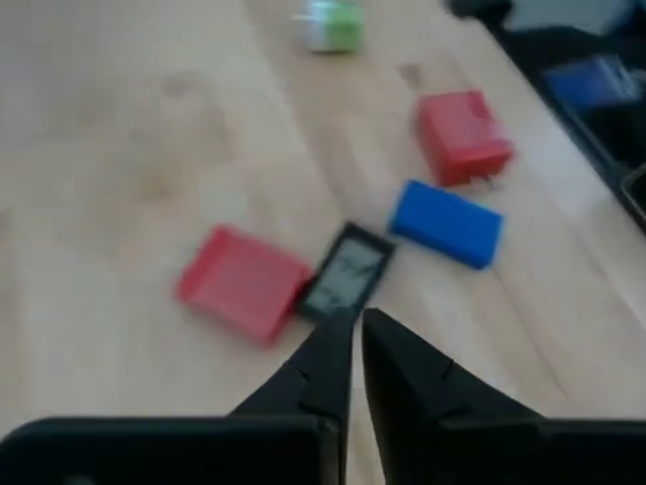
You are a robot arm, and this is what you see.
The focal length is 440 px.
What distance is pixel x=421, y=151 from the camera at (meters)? Approximately 0.296 m.
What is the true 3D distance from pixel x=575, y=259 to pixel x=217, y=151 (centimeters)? Approximately 23.6 cm.
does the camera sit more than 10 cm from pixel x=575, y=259 Yep.
